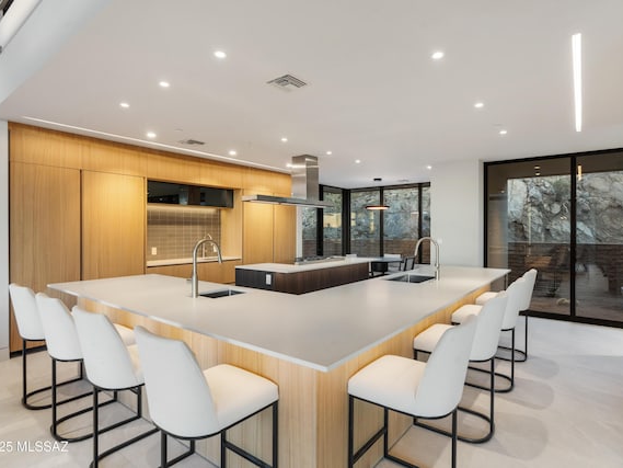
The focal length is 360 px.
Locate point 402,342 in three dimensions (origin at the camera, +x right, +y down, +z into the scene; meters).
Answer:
(0.59, 0.71, 2.35)

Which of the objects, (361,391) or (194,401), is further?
(361,391)

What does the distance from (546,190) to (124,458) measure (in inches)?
239

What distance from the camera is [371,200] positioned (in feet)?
31.0

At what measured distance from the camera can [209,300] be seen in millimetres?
2508

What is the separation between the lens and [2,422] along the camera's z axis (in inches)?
103

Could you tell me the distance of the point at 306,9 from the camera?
1.87m

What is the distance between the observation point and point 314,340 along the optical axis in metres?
1.63

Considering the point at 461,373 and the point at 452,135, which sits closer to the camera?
the point at 461,373

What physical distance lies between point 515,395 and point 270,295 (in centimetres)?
216

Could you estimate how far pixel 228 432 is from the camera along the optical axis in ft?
6.70

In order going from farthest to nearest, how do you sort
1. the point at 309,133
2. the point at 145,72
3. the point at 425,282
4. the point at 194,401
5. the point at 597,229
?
the point at 597,229 > the point at 309,133 > the point at 425,282 > the point at 145,72 > the point at 194,401

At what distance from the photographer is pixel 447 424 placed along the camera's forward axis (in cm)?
249

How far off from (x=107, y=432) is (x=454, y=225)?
17.4 ft

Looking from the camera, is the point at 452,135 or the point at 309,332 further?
the point at 452,135

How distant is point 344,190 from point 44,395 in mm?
7772

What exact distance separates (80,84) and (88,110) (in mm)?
677

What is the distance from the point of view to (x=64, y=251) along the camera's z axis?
4.23 m

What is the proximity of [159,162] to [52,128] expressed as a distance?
1.29 metres

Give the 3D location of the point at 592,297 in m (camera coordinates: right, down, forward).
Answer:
(4.07, 0.92, 5.12)

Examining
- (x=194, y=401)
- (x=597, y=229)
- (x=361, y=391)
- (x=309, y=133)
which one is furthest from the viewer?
(x=597, y=229)

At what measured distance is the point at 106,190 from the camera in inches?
181

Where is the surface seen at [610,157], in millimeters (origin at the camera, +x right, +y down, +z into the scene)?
(4220, -1082, 4987)
